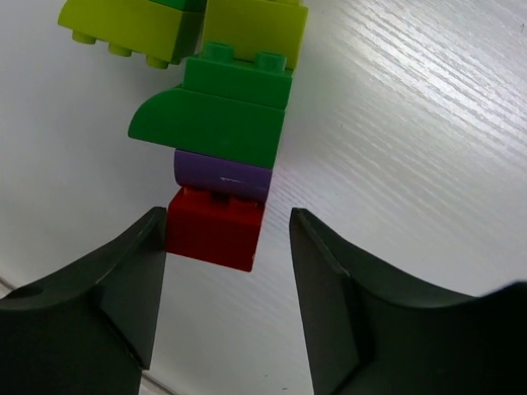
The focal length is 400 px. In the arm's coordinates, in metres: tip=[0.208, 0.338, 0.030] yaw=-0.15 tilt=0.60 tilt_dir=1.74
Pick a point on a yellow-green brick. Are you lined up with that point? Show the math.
Yellow-green brick: at (255, 24)
Going straight down, the gripper lands at: (227, 214)
Gap right in the picture ~ 0.010 m
Gap up in the picture ~ 0.067 m
Picture right, in the arm's axes = (cos(yaw), sin(yaw)) = (cos(-0.15), sin(-0.15)) = (0.989, -0.149)
Picture up, in the arm's axes = (-sin(yaw), cos(yaw)) = (0.149, 0.989)
Move = gap right * picture right + gap up * picture up = 0.010 * (0.989, -0.149) + 0.067 * (0.149, 0.989) = (0.020, 0.065) m
Goal = tip + move = (0.208, 0.338) + (0.020, 0.065) = (0.228, 0.403) m
Distance to move = sqrt(0.020**2 + 0.065**2) = 0.068 m
Lined up (within 0.02 m)? 0.068 >= 0.02, so no
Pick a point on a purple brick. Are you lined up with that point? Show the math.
Purple brick: at (206, 172)
Going straight down, the gripper lands at: (227, 214)
Gap right in the picture ~ -0.002 m
Gap up in the picture ~ 0.023 m
Picture right, in the arm's axes = (cos(yaw), sin(yaw)) = (cos(-0.15), sin(-0.15)) = (0.989, -0.149)
Picture up, in the arm's axes = (-sin(yaw), cos(yaw)) = (0.149, 0.989)
Move = gap right * picture right + gap up * picture up = -0.002 * (0.989, -0.149) + 0.023 * (0.149, 0.989) = (0.001, 0.023) m
Goal = tip + move = (0.208, 0.338) + (0.001, 0.023) = (0.209, 0.361) m
Distance to move = sqrt(0.001**2 + 0.023**2) = 0.023 m
Lined up (within 0.02 m)? 0.023 >= 0.02, so no
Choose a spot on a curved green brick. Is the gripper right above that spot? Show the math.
Curved green brick: at (218, 127)
Going straight down, the gripper lands at: (227, 214)
Gap right in the picture ~ 0.001 m
Gap up in the picture ~ 0.038 m
Picture right, in the arm's axes = (cos(yaw), sin(yaw)) = (cos(-0.15), sin(-0.15)) = (0.989, -0.149)
Picture up, in the arm's axes = (-sin(yaw), cos(yaw)) = (0.149, 0.989)
Move = gap right * picture right + gap up * picture up = 0.001 * (0.989, -0.149) + 0.038 * (0.149, 0.989) = (0.007, 0.037) m
Goal = tip + move = (0.208, 0.338) + (0.007, 0.037) = (0.215, 0.375) m
Distance to move = sqrt(0.007**2 + 0.037**2) = 0.038 m
Lined up (within 0.02 m)? 0.038 >= 0.02, so no
